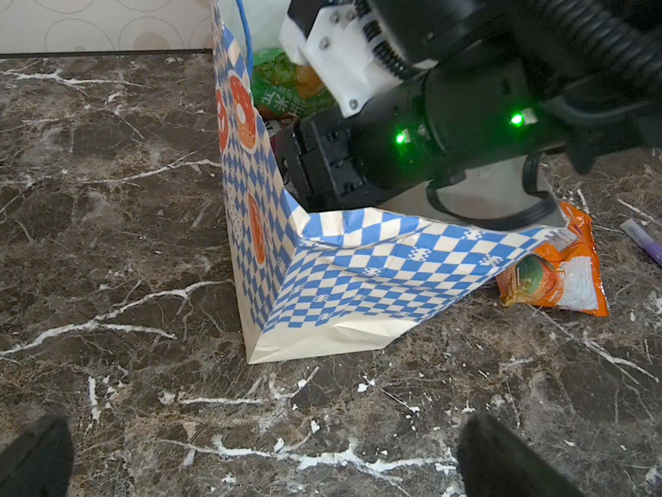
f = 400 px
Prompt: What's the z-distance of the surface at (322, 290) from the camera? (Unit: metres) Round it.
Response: 0.27 m

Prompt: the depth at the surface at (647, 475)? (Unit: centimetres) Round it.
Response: 48 cm

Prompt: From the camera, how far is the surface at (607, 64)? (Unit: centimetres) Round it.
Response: 14 cm

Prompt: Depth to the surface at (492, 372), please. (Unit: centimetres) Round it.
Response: 48 cm

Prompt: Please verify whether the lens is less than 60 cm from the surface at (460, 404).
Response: yes

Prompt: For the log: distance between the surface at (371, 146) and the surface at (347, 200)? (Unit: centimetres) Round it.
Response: 3 cm

